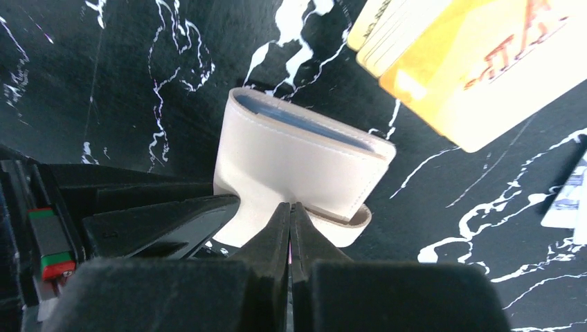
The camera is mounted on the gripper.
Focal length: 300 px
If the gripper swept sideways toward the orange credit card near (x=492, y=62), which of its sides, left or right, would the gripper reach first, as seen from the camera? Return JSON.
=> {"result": "left"}
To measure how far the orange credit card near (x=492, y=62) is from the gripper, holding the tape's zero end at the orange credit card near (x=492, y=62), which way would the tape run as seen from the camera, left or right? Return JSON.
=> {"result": "left"}
